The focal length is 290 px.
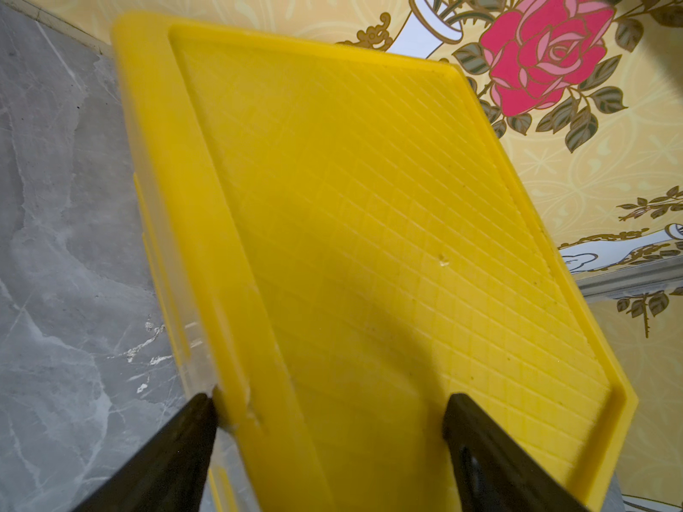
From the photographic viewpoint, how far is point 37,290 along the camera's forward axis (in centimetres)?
21.0

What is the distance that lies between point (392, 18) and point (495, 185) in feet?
0.708

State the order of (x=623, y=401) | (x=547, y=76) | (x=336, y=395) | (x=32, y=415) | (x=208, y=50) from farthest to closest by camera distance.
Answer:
1. (x=547, y=76)
2. (x=32, y=415)
3. (x=623, y=401)
4. (x=208, y=50)
5. (x=336, y=395)

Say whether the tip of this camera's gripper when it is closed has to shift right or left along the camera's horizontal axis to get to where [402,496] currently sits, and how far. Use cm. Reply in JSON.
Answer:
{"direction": "right", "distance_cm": 2.1}

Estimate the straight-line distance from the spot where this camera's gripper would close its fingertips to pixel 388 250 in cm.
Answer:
5.6

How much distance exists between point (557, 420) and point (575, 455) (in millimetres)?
13

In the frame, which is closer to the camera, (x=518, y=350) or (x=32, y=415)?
(x=518, y=350)

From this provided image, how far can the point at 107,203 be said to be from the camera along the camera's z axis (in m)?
0.252

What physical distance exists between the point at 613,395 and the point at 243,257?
0.187 meters

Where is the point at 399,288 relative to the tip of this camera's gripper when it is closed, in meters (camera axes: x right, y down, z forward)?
(0.026, -0.038, 0.005)

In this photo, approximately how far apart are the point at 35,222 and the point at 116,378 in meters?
0.138

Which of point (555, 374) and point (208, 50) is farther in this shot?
point (555, 374)

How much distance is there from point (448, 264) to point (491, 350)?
0.112ft

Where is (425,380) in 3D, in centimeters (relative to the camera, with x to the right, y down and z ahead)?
(2.6, 3.6, 9.2)

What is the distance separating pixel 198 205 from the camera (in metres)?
0.072

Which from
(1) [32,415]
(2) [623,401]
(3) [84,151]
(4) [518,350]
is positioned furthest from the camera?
(3) [84,151]

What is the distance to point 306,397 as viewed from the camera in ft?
0.236

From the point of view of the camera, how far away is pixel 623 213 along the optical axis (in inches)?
19.33

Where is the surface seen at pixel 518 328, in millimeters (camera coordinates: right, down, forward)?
(76, 29, 130)

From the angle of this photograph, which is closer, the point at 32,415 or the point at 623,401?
the point at 623,401

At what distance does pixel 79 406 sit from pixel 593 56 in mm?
542

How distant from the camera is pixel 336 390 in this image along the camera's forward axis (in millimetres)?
76

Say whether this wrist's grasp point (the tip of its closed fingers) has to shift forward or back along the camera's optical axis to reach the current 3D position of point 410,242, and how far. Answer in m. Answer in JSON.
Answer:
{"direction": "forward", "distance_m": 0.018}

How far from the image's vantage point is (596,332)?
0.517ft

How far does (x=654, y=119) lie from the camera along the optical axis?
350 mm

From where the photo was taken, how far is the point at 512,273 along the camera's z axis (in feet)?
0.470

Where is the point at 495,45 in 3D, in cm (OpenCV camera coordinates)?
(15.5, -19.9, 29.4)
